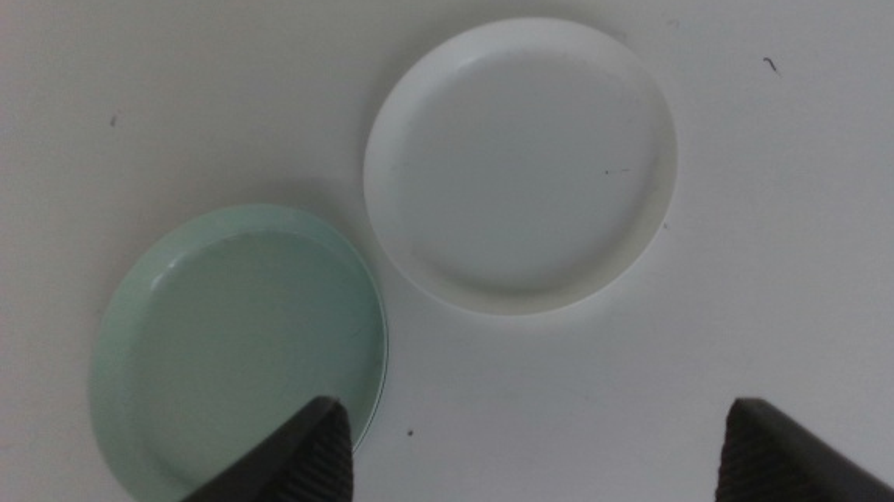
- How far left or right of the fingertips is the green bowl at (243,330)? Measure in mm.
- left by 167mm
- From this vantage point, how far off is the green bowl? Measure in mm.
- 442mm
